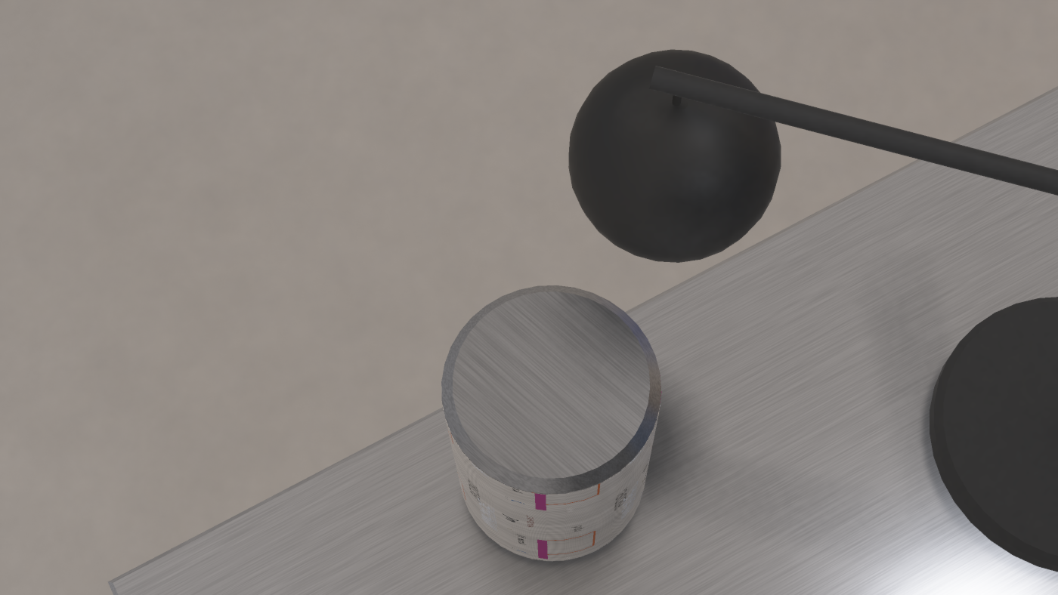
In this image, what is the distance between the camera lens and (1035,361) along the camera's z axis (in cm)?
60.6

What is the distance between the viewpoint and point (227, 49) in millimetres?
1524

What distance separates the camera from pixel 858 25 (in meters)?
1.522

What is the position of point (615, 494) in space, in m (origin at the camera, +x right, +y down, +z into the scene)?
(0.030, 0.068, 0.523)

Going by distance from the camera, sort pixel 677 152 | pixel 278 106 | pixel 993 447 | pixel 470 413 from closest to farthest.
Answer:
pixel 677 152
pixel 470 413
pixel 993 447
pixel 278 106

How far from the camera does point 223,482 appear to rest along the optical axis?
53.29 inches

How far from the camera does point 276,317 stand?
1413mm

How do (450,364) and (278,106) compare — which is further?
(278,106)

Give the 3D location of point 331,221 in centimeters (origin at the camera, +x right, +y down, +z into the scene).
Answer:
(-18.9, -7.3, 144.9)

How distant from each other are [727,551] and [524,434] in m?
0.135

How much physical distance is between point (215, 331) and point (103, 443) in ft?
0.466

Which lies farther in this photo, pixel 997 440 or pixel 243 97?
pixel 243 97

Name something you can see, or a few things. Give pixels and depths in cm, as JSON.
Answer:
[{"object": "ball", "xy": [671, 161], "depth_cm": 44.9}]

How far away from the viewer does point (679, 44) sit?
151.7 centimetres

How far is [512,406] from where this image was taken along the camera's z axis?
50.2cm

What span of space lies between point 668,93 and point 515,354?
4.45 inches

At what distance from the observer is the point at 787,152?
146.9 centimetres

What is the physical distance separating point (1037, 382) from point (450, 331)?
0.848m
